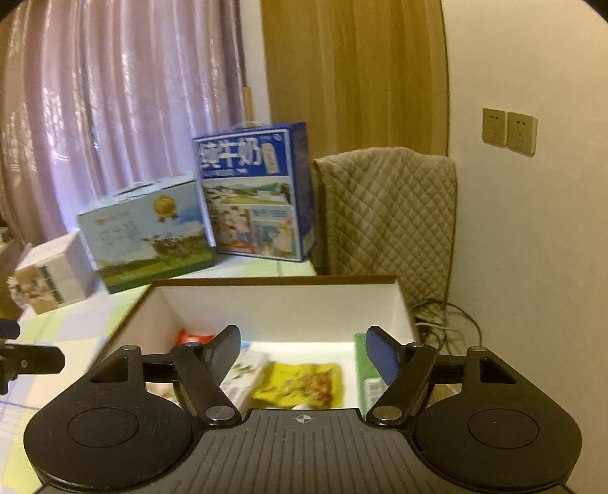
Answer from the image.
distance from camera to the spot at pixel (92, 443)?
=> 3.7 cm
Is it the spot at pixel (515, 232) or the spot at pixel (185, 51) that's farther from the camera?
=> the spot at pixel (185, 51)
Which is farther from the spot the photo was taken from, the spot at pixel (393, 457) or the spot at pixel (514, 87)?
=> the spot at pixel (514, 87)
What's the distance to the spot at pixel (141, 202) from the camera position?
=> 48.7 cm
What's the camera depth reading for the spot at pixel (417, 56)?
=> 55.9 cm
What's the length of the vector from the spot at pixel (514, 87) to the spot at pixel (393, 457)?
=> 72.4 cm
